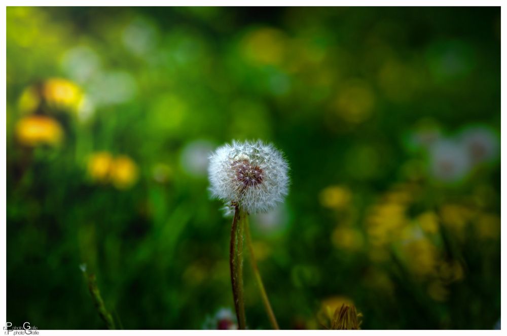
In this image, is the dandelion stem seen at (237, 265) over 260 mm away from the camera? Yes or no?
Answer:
yes
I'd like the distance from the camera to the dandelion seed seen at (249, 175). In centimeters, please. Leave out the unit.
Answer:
39
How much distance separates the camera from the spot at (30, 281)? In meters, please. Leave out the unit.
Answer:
0.54
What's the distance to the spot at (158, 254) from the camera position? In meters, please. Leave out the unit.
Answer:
0.57
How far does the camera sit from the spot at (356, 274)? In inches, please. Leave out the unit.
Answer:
23
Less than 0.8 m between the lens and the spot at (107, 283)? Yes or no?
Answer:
yes
